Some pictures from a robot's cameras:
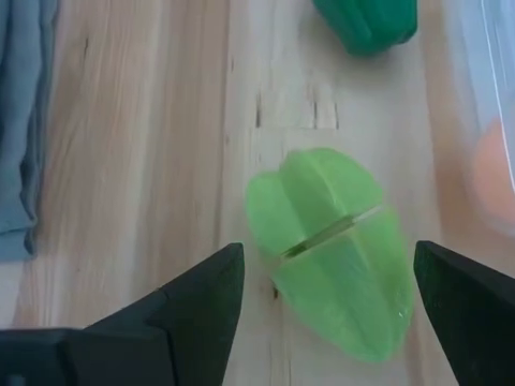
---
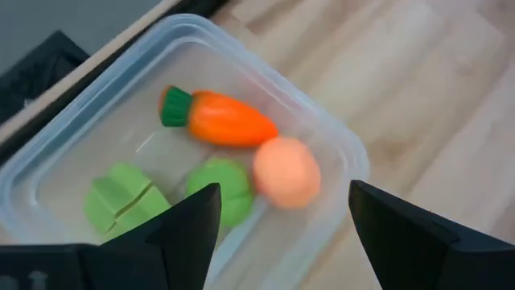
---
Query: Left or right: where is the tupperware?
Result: left
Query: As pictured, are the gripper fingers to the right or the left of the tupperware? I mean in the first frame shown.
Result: left
